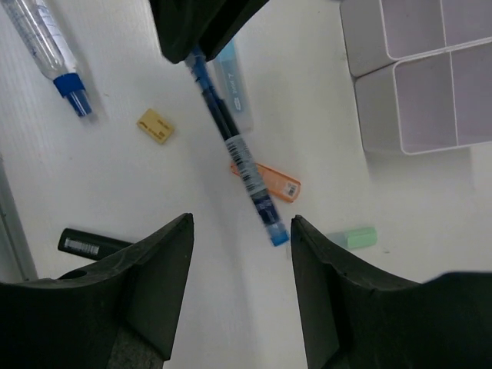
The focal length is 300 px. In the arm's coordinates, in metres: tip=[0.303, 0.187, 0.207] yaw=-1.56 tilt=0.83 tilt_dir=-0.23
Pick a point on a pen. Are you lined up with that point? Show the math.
Pen: pixel (240, 153)
Spot straight below the gripper: (204, 187)
Error right in the image: about 0.000 m
Error up in the image: about 0.033 m
Image right, in the arm's axes = (cos(yaw), sin(yaw)) = (cos(-1.56), sin(-1.56)) = (0.011, -1.000)
Image up, in the arm's axes = (-sin(yaw), cos(yaw)) = (1.000, 0.011)
Move = error right * image right + error up * image up = 0.000 * (0.011, -1.000) + 0.033 * (1.000, 0.011) = (0.033, 0.000) m
New position = tip + move = (0.303, 0.187) + (0.033, 0.000) = (0.336, 0.187) m
Length of the move = sqrt(0.033^2 + 0.000^2) = 0.033 m
Lined up (within 0.02 m)? 0.033 >= 0.02, so no
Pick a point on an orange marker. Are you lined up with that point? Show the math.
Orange marker: pixel (282, 186)
Spot straight below the gripper: (204, 187)
Error right in the image: about 0.087 m
Error up in the image: about 0.000 m
Image right, in the arm's axes = (cos(yaw), sin(yaw)) = (cos(-1.56), sin(-1.56)) = (0.011, -1.000)
Image up, in the arm's axes = (-sin(yaw), cos(yaw)) = (1.000, 0.011)
Move = error right * image right + error up * image up = 0.087 * (0.011, -1.000) + 0.000 * (1.000, 0.011) = (0.001, -0.087) m
New position = tip + move = (0.303, 0.187) + (0.001, -0.087) = (0.304, 0.100) m
Length of the move = sqrt(0.001^2 + (-0.087)^2) = 0.087 m
Lined up (within 0.02 m)? 0.087 >= 0.02, so no
